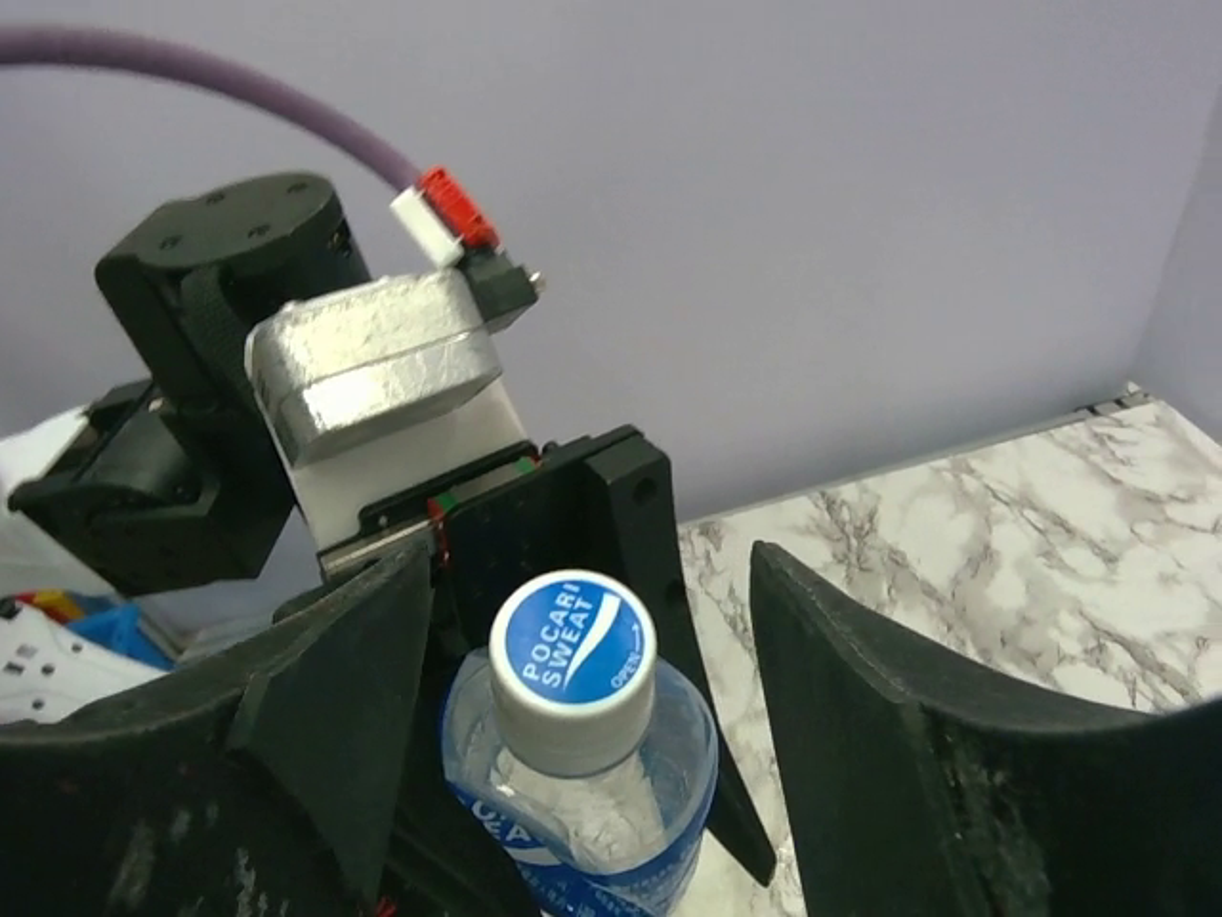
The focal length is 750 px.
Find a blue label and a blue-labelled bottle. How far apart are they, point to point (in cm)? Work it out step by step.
Blue label: pixel (575, 635), depth ≈ 13.1 cm
Blue-labelled bottle: pixel (579, 746), depth ≈ 13.0 cm
Difference in the image plane ≈ 1.9 cm
Depth difference = 13.1 − 13.0 = 0.1 cm
Straight-line distance = √(difference in the image plane² + depth difference²) = √(1.9² + 0.1²) = 1.9 cm
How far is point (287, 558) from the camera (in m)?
0.731
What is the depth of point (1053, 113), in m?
0.587
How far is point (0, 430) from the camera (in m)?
0.581
